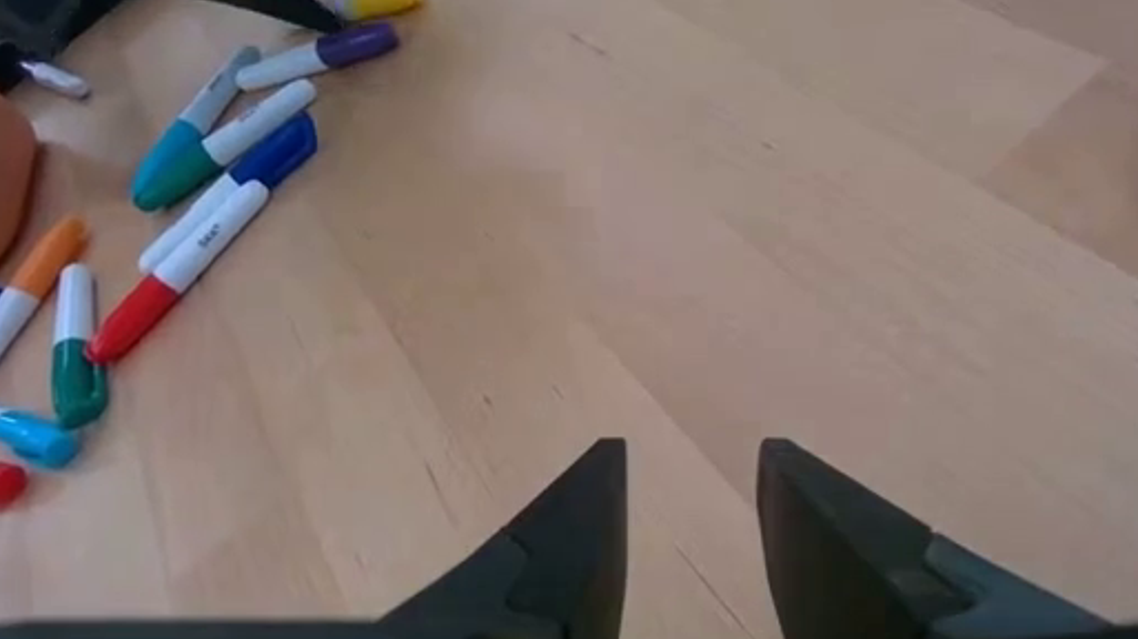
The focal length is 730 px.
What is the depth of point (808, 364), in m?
0.17
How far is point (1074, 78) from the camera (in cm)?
17.7
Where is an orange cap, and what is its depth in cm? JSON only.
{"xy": [56, 247], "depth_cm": 30.2}
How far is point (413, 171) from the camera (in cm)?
25.3
